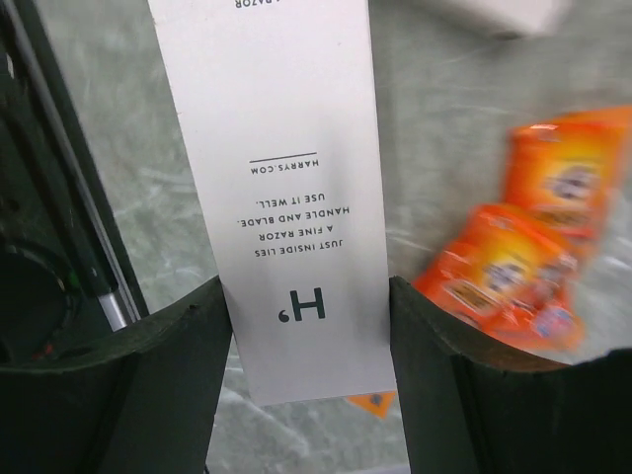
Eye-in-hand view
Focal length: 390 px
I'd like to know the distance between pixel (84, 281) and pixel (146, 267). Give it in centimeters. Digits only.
3.9
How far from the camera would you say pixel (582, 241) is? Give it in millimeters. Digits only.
239
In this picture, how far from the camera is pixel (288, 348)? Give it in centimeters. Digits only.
13.6
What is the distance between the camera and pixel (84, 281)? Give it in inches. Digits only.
9.5
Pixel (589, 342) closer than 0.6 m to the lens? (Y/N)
Y
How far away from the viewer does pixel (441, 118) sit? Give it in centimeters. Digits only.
22.1
